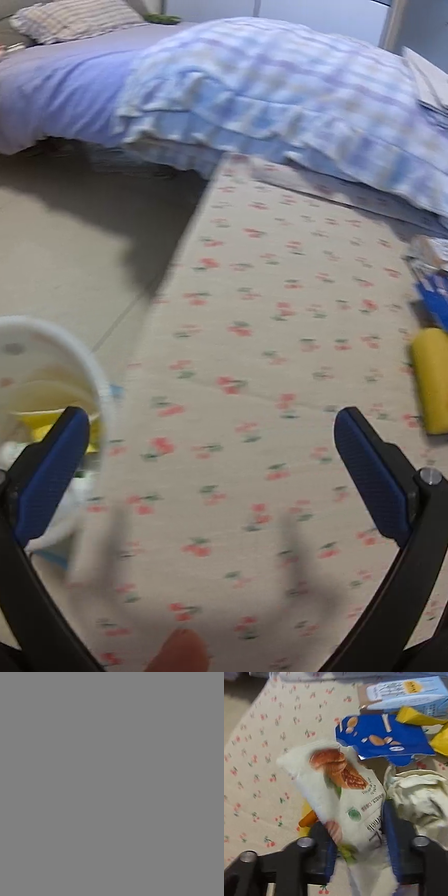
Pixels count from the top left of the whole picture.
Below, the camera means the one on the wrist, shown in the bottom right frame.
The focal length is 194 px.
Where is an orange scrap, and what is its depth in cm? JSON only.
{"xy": [308, 818], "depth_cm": 15.5}
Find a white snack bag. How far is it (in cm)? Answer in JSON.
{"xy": [337, 787], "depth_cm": 10.4}
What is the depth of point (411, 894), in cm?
14.5
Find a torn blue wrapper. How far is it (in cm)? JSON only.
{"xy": [380, 737], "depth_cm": 21.1}
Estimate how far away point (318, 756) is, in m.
0.10
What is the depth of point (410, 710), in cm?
21.6
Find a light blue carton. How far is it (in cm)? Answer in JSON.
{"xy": [409, 694], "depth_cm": 22.6}
